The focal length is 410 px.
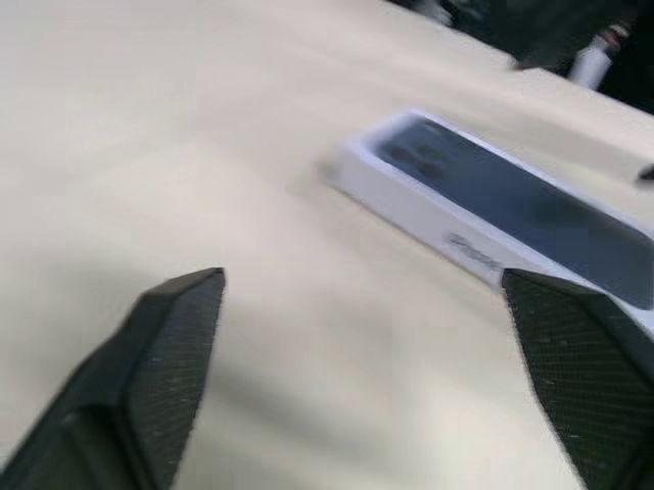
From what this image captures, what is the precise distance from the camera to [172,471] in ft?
0.222

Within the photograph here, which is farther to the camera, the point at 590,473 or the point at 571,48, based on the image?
the point at 571,48

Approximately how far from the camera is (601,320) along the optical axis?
68 millimetres

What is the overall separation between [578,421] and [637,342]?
18 millimetres

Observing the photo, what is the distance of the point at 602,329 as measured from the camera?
0.066 m

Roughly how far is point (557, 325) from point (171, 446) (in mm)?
75

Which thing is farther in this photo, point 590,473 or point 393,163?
point 393,163

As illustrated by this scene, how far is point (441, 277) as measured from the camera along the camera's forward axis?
203 millimetres

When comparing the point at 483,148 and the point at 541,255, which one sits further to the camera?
the point at 483,148

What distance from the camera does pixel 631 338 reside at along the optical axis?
0.209ft

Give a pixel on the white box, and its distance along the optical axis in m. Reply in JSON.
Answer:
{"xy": [451, 230], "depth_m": 0.199}

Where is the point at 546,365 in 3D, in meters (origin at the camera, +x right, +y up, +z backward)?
(0.045, -0.025, -0.082)

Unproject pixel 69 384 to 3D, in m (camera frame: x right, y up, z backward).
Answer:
(-0.037, -0.020, -0.058)

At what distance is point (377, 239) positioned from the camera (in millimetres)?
213

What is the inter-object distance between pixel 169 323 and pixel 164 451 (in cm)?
2.1

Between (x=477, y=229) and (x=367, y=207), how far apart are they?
6.4cm

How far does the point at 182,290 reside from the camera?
0.077m

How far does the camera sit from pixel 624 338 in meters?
0.064
